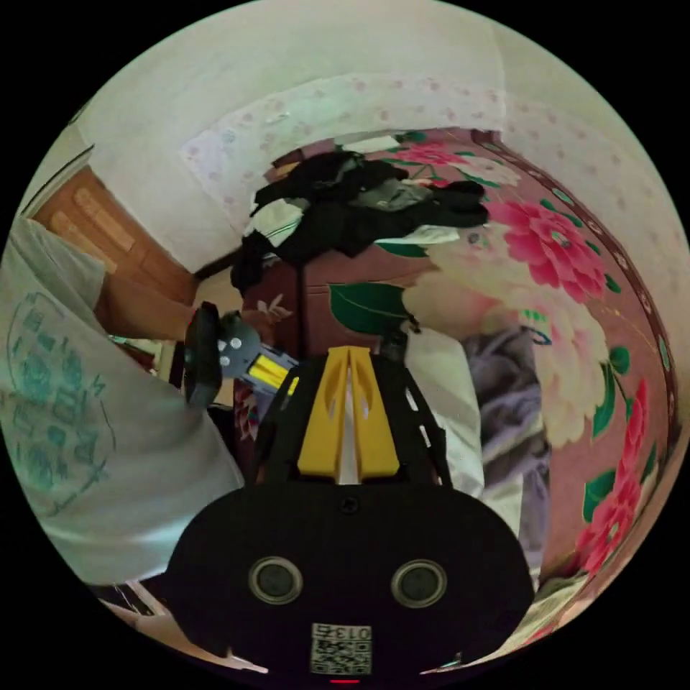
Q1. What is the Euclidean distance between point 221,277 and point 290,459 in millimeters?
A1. 2640

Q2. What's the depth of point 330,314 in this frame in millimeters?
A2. 474

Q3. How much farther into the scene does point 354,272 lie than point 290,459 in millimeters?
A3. 449

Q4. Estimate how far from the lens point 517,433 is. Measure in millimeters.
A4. 274

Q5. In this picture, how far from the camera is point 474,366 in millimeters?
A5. 319

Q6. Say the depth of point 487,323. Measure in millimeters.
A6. 392

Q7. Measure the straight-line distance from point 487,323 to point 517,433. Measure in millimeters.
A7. 246

